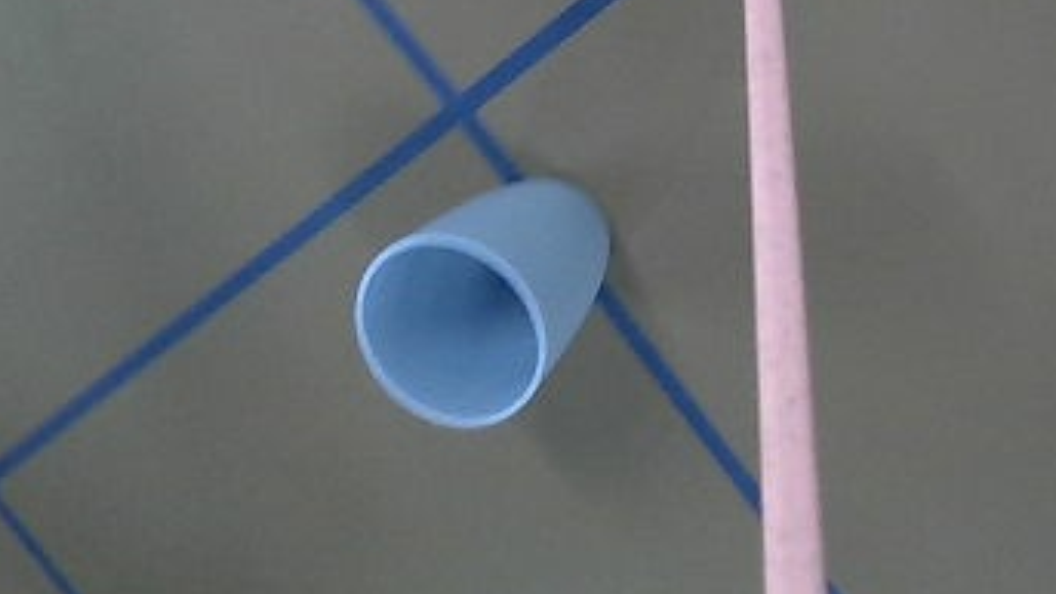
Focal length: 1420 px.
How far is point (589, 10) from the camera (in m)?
0.594
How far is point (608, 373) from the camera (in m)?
0.647
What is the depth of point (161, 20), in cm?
66.3
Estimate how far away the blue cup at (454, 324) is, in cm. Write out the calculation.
Real size ≈ 11.1 cm
Edge pixels: (400, 404), (553, 183)
Apparent size = √((553 − 400)² + (404 − 183)²) = 269 px
Depth = focal length × real size / apparent size = 1420 × 11.1 / 269 = 58.6 cm
